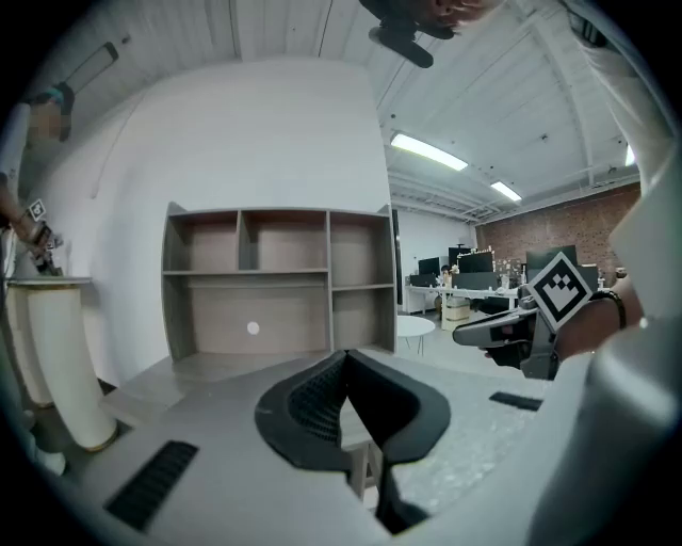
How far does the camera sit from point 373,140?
2.574 ft

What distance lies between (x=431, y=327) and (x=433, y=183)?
3059mm

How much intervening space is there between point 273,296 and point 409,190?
3815mm

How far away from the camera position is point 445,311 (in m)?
2.691

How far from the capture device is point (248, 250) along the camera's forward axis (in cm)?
58.1

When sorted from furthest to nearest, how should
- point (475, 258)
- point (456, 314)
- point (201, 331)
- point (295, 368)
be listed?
1. point (456, 314)
2. point (475, 258)
3. point (201, 331)
4. point (295, 368)

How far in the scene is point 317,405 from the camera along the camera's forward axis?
0.235 ft

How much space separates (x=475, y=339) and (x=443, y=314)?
3.171 m

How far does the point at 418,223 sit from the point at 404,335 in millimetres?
3938

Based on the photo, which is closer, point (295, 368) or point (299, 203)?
point (295, 368)

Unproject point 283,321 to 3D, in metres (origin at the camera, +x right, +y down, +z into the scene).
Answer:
(-0.248, 0.206, 0.627)

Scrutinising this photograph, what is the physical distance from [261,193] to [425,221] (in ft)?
14.861

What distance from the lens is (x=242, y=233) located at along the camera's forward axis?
1.667ft

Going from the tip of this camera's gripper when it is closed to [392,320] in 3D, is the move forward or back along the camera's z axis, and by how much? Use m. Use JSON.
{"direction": "forward", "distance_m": 0.516}

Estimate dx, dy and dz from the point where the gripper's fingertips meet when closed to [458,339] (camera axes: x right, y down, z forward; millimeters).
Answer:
(164, 49, 91)

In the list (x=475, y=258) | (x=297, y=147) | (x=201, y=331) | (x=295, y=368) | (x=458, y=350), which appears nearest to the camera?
(x=295, y=368)

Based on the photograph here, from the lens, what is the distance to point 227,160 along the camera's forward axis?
0.576 meters

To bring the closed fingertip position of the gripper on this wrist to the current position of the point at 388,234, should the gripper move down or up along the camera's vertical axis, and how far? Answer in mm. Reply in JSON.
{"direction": "up", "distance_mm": 209}

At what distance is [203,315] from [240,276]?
243 mm

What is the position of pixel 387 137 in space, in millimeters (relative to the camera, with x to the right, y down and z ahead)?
(595, -1852, 1789)

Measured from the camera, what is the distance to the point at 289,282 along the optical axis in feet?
2.081

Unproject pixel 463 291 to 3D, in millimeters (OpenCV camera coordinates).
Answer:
(1914, 321, 2237)

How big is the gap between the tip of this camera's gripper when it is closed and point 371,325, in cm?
65.5

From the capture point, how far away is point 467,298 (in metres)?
2.546

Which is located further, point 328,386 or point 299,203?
point 299,203

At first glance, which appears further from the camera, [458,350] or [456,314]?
[456,314]

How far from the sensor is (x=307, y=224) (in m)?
0.668
